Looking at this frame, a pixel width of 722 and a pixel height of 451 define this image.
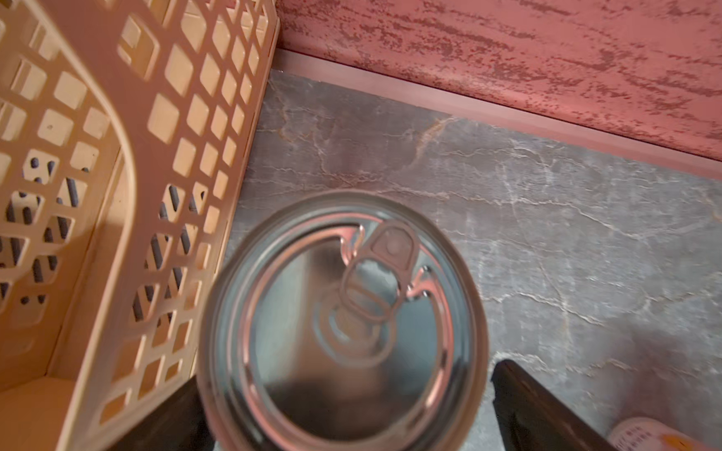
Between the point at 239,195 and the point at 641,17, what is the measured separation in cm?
27.1

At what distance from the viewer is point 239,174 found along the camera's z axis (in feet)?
0.624

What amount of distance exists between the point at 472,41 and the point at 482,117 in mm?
60

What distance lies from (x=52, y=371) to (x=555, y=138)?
38.8cm

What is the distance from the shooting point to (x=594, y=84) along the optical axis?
0.698ft

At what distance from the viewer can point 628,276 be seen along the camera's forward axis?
0.217 metres

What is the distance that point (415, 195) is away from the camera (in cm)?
20.9

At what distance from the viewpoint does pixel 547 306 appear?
0.680 feet

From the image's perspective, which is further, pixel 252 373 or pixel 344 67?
pixel 344 67

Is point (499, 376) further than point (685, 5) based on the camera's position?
No

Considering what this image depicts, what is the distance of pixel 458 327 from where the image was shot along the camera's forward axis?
89 millimetres

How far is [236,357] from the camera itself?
0.083 m

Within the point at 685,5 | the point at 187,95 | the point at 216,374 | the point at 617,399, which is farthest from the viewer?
the point at 617,399

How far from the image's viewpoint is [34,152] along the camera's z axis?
135 millimetres

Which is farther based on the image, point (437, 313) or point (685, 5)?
point (685, 5)

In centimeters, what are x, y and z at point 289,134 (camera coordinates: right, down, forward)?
(-5.3, -6.4, 20.6)

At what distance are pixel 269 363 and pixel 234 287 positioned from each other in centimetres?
2.4

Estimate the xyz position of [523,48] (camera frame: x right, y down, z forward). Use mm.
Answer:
(115, -118, 195)

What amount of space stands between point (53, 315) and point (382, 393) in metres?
0.198

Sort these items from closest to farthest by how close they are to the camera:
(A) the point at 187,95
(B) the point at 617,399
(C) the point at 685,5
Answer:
(A) the point at 187,95
(C) the point at 685,5
(B) the point at 617,399

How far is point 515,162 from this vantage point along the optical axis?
22.1 centimetres

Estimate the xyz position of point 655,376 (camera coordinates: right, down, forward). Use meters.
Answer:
(0.216, 0.104, 0.208)
